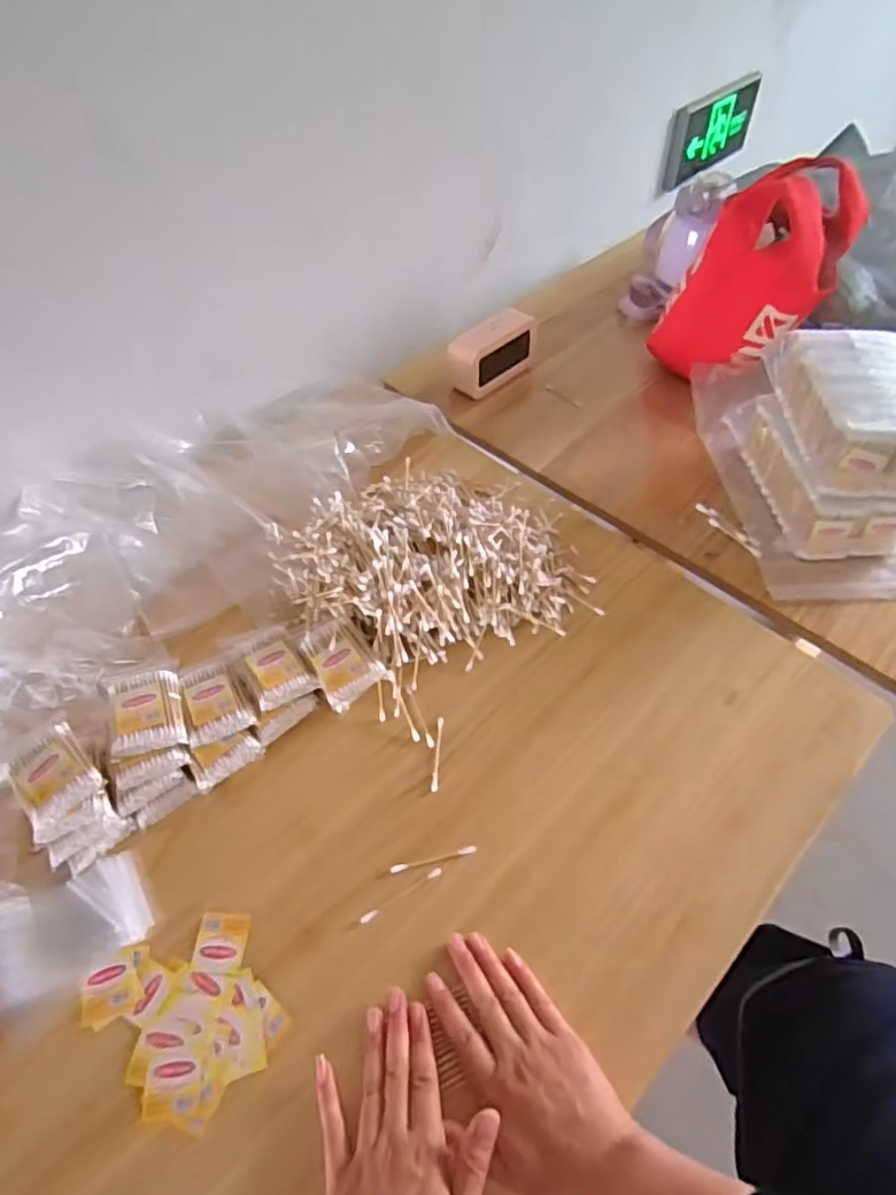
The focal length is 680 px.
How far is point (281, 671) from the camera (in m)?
0.63
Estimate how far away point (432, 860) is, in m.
0.56
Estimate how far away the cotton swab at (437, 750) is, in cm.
62.2
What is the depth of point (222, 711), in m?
0.61
